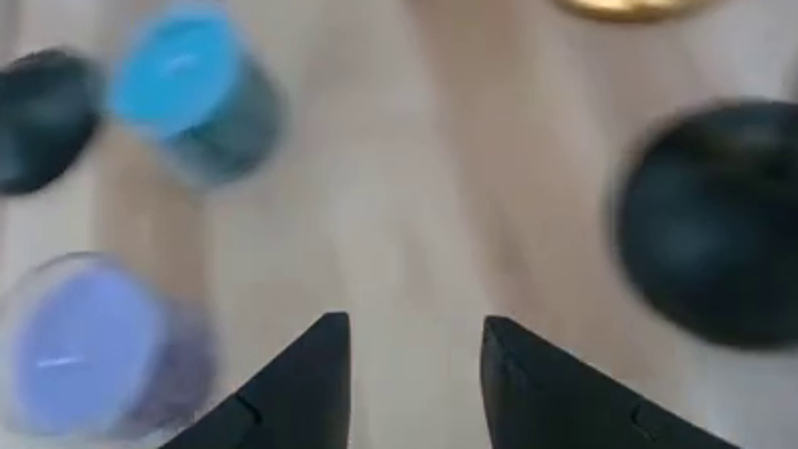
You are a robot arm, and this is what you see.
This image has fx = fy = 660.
Q: How much reach is still needed along the approach axis to get level with the mid-table black holder located at (756, 225)?
A: Roughly 4.9 cm.
Q: How much do I need to move up or down, in my own frame, to center the gripper on the mid-table black holder located at (756, 225)?
A: Up: 0.2 cm.
Q: In this picture, the mid-table black holder located at (756, 225) is left of the gripper or right?
A: Right.
